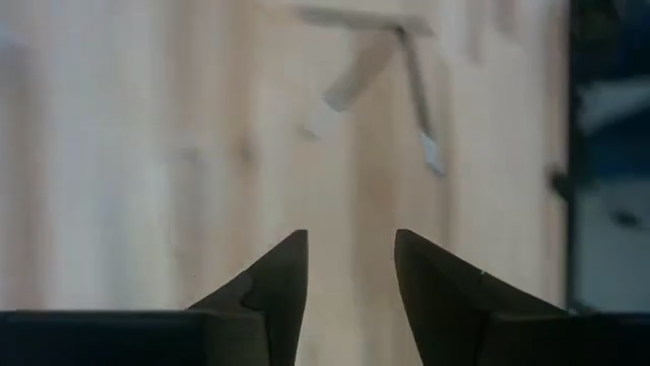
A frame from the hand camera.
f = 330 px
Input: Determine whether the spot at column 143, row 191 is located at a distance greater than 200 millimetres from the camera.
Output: Yes
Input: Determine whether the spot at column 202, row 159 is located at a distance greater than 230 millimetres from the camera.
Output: Yes
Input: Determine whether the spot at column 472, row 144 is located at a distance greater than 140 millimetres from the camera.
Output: Yes
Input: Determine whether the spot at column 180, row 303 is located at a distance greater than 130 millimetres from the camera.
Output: Yes
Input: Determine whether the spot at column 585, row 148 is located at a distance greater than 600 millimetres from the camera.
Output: No
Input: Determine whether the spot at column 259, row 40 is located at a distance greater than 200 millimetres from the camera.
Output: Yes
